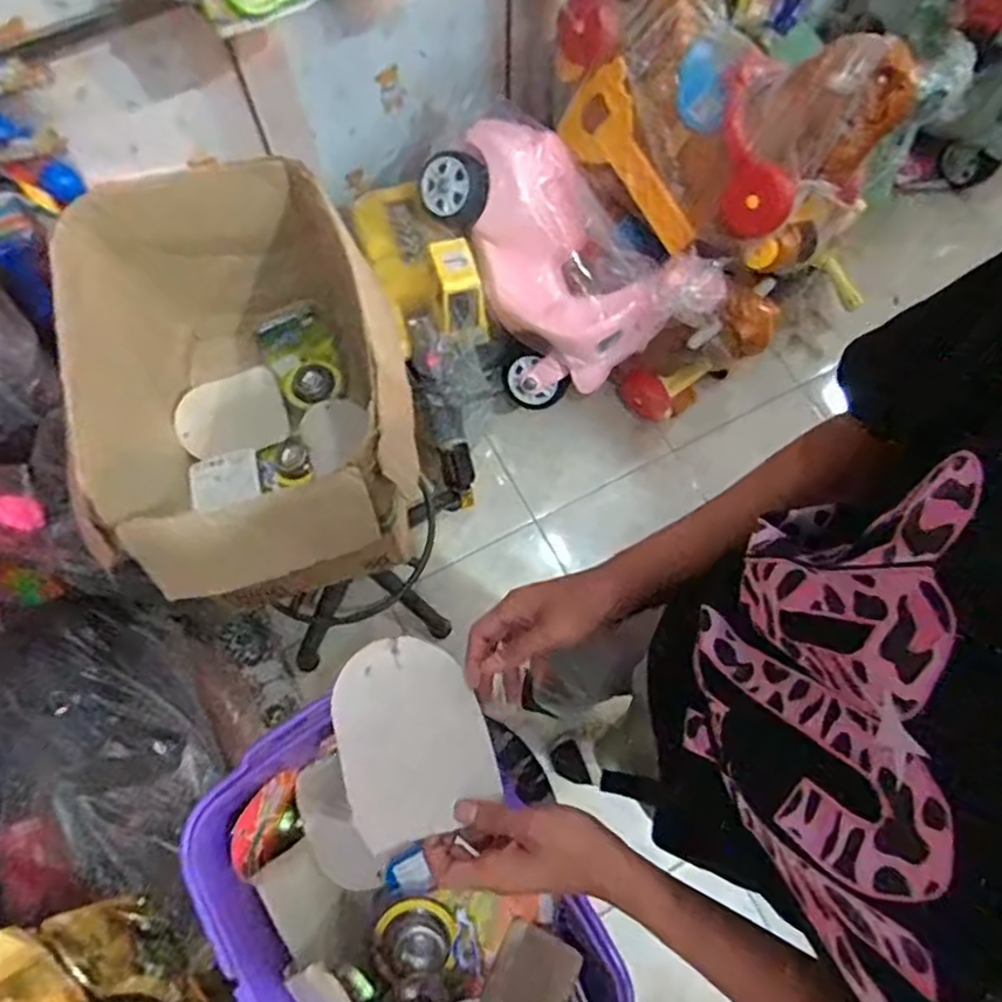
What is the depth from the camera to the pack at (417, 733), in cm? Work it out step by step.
Edge pixels: (382, 639), (437, 835)
True size parallel to the image plane ≈ 17.1 cm
Size in the image = √((437 - 382)² + (835 - 639)²) = 204 px
Focal length ≈ 700 px
Depth = focal length · true size / size in the image = 700 · 17.1 / 204 = 58.7 cm
